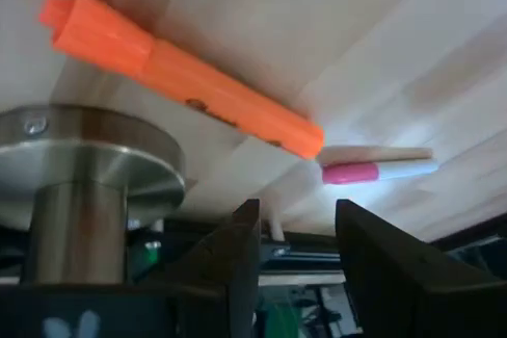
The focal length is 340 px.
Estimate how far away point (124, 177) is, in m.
0.154
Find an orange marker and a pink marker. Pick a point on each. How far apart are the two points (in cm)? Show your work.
Orange marker: at (95, 34), depth: about 9.6 cm
Pink marker: at (365, 172), depth: about 21.8 cm
Difference across the image: about 12.2 cm
Depth difference = 21.8 - 9.6 = 12.2 cm
Distance = sqrt(difference across the image^2 + depth difference^2) = sqrt(12.2^2 + 12.2^2) = 17.3 cm
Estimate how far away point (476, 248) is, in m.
0.469
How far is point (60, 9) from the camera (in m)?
0.091
